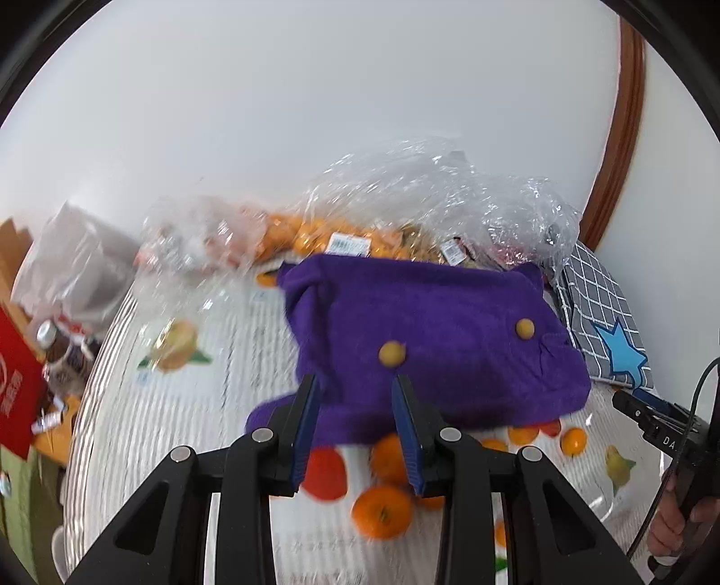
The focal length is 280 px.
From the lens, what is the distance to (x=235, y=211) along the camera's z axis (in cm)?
31.9

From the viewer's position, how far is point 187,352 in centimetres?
24.5

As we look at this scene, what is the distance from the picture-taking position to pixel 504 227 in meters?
0.395

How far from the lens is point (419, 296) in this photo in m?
0.352

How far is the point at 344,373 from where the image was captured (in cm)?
25.5

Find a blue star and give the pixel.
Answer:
(625, 354)

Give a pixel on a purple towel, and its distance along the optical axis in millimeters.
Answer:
(432,332), 308 millimeters

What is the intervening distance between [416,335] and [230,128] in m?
0.399

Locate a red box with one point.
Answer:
[17, 382]

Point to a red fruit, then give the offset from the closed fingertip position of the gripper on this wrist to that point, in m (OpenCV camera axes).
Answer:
[325, 472], offset (-0.024, 0.091, 0.059)

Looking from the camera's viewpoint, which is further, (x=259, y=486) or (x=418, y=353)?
(x=418, y=353)

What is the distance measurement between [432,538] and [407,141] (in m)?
0.478

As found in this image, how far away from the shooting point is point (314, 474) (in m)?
0.187

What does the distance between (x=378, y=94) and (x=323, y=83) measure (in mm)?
84

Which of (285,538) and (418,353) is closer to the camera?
(285,538)

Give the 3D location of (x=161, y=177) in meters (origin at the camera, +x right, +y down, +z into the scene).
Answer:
(-0.327, -0.223, 0.340)

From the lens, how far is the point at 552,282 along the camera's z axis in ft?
1.270

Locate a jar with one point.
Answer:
(57, 351)

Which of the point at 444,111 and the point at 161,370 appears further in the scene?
the point at 444,111

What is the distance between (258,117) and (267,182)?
10.7 centimetres

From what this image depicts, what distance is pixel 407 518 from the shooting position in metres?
0.147

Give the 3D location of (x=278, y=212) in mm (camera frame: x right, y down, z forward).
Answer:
(-120, -152, 400)
